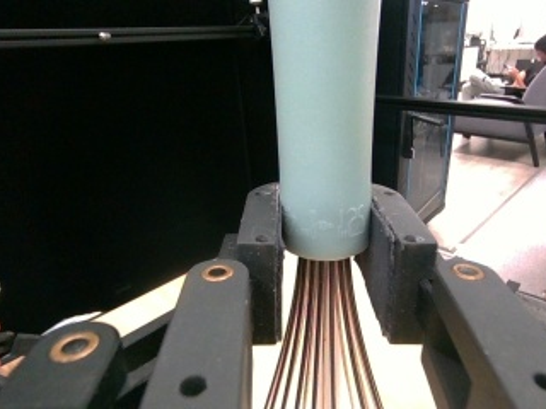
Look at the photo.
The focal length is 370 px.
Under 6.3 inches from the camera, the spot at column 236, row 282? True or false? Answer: True
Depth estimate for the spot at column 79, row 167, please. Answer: Roughly 1085 millimeters
